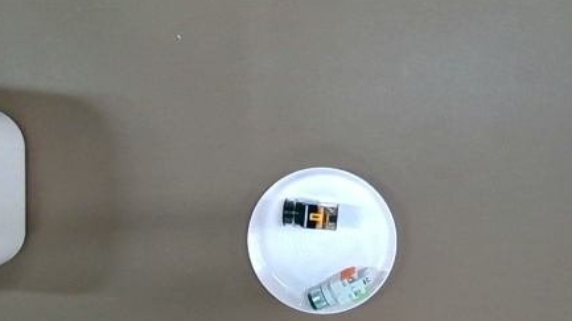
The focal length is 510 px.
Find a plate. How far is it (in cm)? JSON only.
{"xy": [293, 258], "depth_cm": 64.9}
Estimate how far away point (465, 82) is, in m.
0.62
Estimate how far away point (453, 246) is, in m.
0.65
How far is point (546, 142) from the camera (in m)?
0.63
